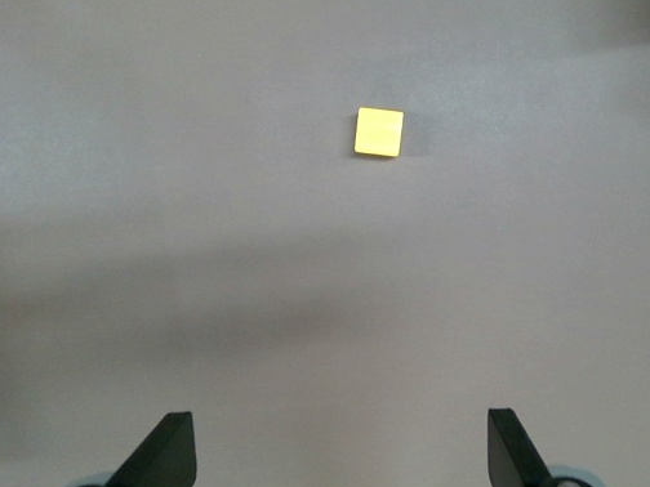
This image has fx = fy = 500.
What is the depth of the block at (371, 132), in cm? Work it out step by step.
Actual span ~ 5.5 cm
Edges: (354, 130), (403, 136)
Span in pixels = sqrt((403 - 354)**2 + (136 - 130)**2) = 49 px
Depth = focal length * actual span / span in pixels = 500 * 5.5 / 49 = 56.1 cm
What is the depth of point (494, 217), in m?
0.615
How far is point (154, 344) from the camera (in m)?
0.645
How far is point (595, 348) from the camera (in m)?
0.640
